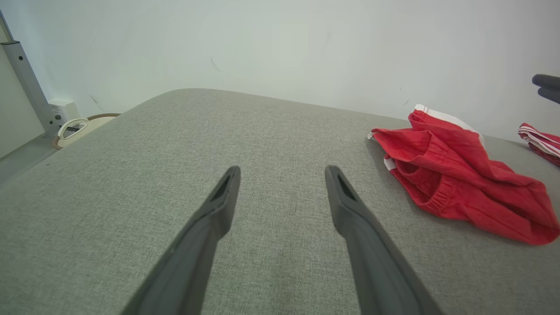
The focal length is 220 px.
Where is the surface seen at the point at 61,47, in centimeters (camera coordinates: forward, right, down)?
(59.8, -64.8, -31.5)

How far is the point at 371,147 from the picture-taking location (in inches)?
11.47

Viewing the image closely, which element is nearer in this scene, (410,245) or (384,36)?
(410,245)

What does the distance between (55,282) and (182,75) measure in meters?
0.564

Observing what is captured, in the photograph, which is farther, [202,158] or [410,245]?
[202,158]

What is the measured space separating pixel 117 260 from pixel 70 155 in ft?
0.579

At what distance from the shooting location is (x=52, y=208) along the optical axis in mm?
183

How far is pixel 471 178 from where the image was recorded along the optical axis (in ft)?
0.611

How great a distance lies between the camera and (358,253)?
0.218ft

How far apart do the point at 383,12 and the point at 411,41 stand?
9.8cm

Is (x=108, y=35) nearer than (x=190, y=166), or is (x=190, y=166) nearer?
(x=190, y=166)

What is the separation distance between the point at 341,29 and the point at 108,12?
0.607 meters

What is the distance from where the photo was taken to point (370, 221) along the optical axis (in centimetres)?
7.0

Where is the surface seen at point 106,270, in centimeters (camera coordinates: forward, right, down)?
(14.7, -12.4, 8.5)

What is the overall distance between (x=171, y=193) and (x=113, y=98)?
655 millimetres

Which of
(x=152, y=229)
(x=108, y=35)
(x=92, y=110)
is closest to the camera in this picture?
(x=152, y=229)

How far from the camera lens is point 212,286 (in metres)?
0.146

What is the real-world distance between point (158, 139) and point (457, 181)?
13.05 inches

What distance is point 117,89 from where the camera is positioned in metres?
0.641

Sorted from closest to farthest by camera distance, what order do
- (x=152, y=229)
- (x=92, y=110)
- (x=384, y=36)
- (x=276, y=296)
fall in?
(x=276, y=296) → (x=152, y=229) → (x=384, y=36) → (x=92, y=110)

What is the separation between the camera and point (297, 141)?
0.285 meters

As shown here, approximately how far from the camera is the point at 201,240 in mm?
67

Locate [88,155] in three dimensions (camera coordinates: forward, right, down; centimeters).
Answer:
(24.3, -22.3, 0.4)
